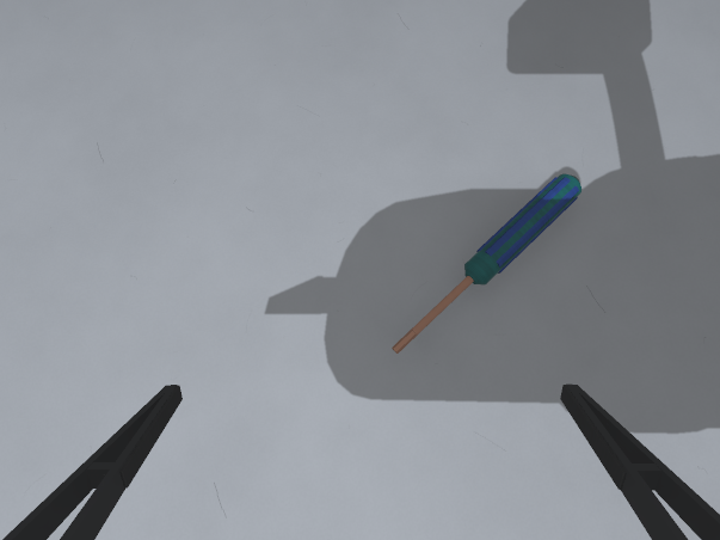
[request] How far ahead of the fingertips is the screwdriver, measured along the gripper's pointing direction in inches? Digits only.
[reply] 2.1
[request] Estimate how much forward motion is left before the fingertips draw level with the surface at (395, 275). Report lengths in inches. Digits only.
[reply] 2.2
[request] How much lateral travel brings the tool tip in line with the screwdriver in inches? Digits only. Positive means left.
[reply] -2.1
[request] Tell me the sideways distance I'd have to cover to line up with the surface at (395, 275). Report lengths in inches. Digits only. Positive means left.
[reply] -0.4
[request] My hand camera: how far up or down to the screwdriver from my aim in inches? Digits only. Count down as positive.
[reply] -1.1
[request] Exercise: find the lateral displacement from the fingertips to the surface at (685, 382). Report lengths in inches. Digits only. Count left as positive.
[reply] -4.5
